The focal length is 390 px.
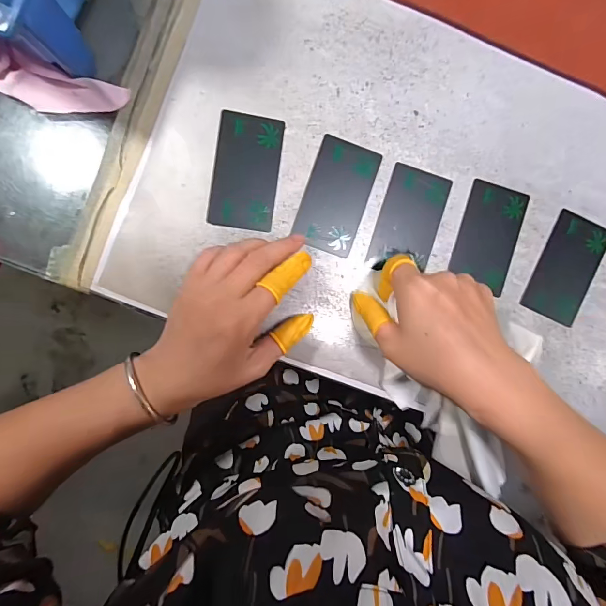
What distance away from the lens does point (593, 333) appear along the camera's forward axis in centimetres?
32.1

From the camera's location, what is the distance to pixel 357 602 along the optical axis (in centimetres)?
15.1

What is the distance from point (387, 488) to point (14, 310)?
3.867 ft

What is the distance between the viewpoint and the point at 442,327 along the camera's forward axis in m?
0.234

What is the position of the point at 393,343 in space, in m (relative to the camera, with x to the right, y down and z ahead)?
(0.060, 0.027, 0.256)

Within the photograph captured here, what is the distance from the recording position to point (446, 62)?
30.6cm

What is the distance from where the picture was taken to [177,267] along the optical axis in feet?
0.960

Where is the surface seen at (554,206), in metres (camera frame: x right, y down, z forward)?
(0.205, -0.079, 0.315)

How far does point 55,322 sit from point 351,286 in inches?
41.83

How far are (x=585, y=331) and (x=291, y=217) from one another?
0.854 ft

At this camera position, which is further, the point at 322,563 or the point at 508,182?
the point at 508,182

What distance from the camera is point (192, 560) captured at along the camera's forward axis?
0.536 ft

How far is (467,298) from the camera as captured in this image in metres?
0.248

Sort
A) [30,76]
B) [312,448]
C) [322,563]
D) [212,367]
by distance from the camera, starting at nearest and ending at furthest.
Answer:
[322,563] < [212,367] < [30,76] < [312,448]

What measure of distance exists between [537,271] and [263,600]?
301 mm

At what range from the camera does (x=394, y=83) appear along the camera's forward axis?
0.995ft

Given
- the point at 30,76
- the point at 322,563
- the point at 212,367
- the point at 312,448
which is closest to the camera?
the point at 322,563

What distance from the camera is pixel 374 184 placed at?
1.002ft

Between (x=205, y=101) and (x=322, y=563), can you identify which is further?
(x=205, y=101)

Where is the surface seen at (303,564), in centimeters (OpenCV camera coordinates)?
(0.0, 10.9, 16.1)

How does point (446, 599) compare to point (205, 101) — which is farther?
point (205, 101)

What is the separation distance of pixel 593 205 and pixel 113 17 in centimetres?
41.4

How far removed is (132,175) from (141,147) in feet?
0.073
